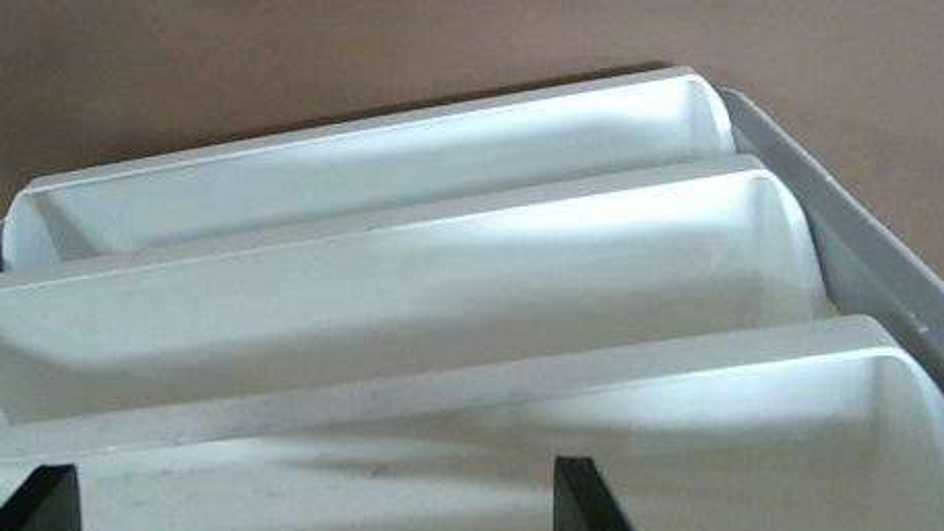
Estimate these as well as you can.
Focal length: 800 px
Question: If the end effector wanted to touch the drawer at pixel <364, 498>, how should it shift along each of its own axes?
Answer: right: 0.009 m; down: 0.008 m; forward: 0.006 m

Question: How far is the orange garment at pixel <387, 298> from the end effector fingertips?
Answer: I don't see any orange garment in this image.

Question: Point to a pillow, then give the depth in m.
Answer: I can't tell, because I don't see any pillow.

